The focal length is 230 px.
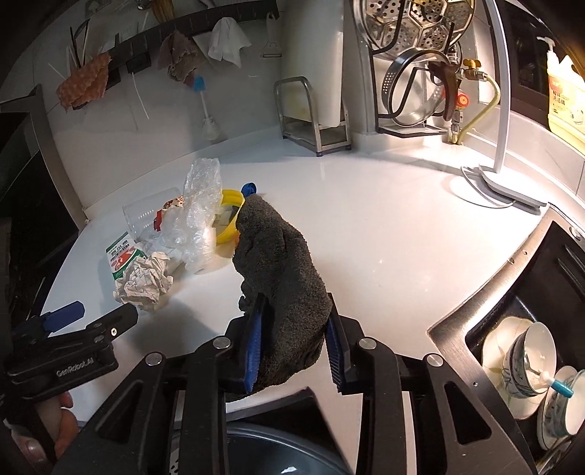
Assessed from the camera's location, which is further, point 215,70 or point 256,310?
point 215,70

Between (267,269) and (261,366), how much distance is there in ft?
0.158

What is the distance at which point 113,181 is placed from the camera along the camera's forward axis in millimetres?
462

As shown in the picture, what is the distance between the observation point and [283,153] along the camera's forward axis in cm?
47.4

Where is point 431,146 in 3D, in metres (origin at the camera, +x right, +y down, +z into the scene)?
(0.327, -0.244, 0.418)

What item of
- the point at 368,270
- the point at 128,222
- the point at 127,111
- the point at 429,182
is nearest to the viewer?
the point at 368,270

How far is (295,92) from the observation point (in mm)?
391

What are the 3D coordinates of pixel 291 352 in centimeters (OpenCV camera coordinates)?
(-0.1, 4.6, 9.2)

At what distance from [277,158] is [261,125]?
17.8 centimetres

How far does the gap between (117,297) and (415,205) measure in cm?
37.0

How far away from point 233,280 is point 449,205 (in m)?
0.287

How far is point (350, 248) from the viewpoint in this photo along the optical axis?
0.722 feet

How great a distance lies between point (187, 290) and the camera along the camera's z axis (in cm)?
21.1

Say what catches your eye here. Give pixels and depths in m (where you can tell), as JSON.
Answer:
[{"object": "grey bin", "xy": [277, 453]}, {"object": "metal rack", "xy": [314, 121], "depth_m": 0.369}, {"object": "dark grey cloth", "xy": [281, 263], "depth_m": 0.111}, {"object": "sink", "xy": [569, 339]}]

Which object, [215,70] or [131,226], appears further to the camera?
[215,70]

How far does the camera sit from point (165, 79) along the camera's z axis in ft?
1.207

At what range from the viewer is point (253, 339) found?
3.15 inches

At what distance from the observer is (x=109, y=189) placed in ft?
1.539
